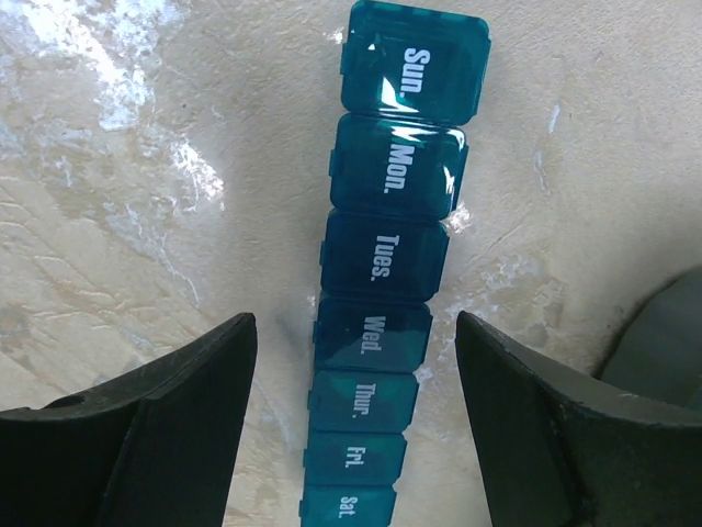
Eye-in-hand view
distance camera to the surface at (214, 92) - 13.8 centimetres
the surface at (211, 77) depth from viewpoint - 13.6 centimetres
the surface at (602, 171) camera depth - 15.9 centimetres
